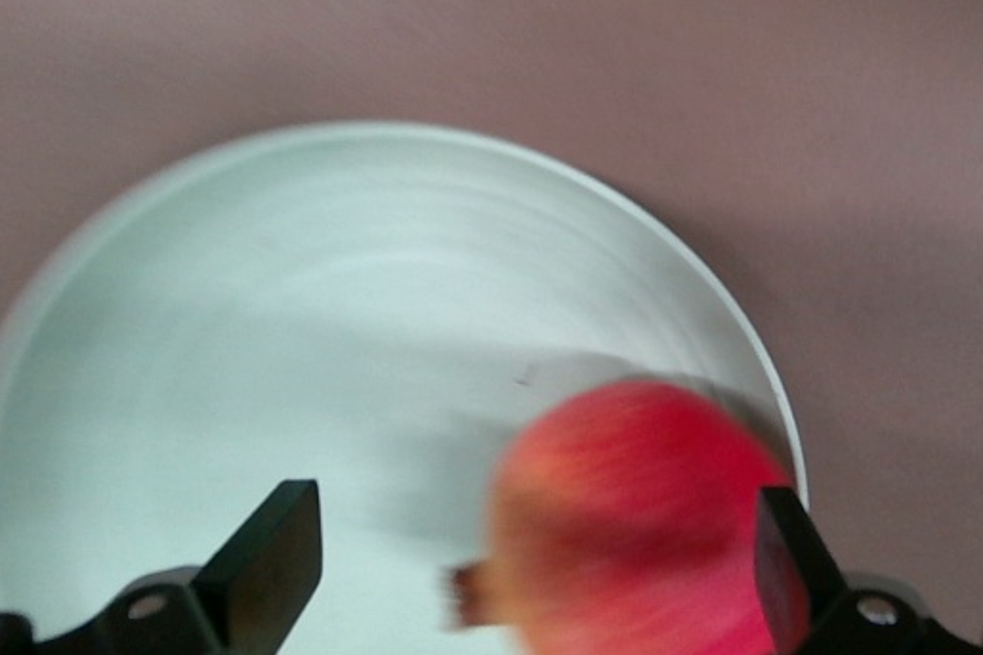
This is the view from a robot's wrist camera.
What's the approach distance from the fingertips to the plate seen at x=344, y=306 in cm? Format: JSON

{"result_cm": 5.0}

In the left-right direction, how far is the plate seen at x=344, y=306 from the fingers in cm? Format: JSON Positive means right.

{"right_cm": -5.9}

In this wrist-cam shot, is the red fruit seen at x=623, y=497 on the left or the right side of the fingers? Format: JSON

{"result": "right"}

